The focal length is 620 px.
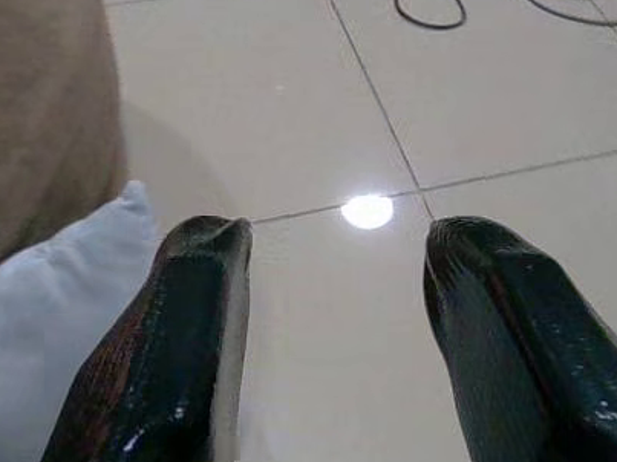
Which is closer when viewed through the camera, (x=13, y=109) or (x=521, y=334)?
(x=521, y=334)

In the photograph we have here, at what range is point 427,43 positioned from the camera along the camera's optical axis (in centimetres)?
115.0

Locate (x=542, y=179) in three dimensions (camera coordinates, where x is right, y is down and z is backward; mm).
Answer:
(373, -83, -1005)

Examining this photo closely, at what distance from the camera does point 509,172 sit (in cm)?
100.8

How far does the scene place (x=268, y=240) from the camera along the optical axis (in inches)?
36.05

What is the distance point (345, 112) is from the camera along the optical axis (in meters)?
1.049

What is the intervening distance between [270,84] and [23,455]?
73.5 cm

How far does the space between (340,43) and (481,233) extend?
3.626 feet

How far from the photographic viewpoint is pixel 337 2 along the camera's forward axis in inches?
46.95

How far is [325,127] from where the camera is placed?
1.029 metres

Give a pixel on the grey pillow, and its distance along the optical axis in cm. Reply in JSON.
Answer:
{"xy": [14, 344], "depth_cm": 47.6}

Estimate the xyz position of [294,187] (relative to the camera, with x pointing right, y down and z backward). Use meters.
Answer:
(-0.023, -0.068, -0.964)

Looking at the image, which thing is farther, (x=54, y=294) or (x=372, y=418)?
(x=372, y=418)

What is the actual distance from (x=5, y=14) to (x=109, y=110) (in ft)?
0.497

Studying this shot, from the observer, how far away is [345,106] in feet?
3.463

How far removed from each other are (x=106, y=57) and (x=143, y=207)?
26.4 cm

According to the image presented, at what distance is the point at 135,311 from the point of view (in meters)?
0.069

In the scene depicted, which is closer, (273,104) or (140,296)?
(140,296)
